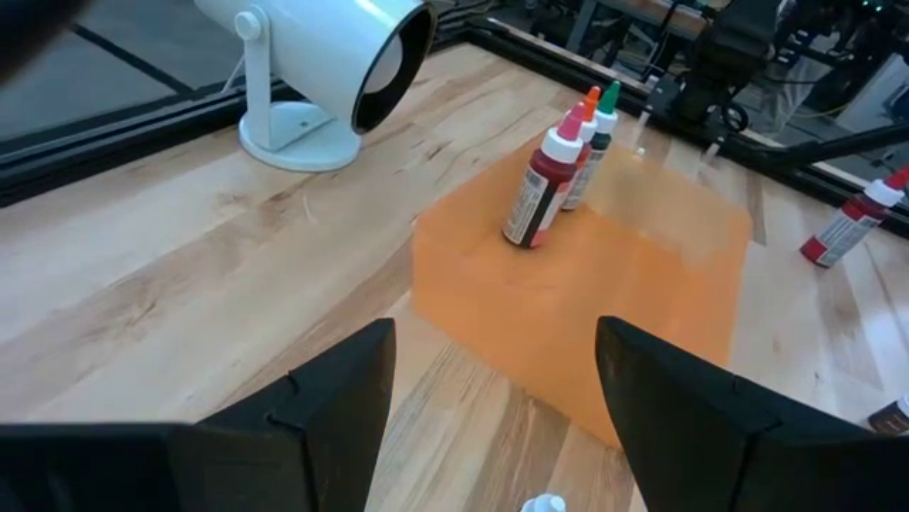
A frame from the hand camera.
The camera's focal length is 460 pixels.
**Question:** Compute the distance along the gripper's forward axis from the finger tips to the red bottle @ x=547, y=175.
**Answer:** approximately 25.1 centimetres

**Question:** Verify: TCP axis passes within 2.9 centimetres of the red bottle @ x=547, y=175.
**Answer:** no

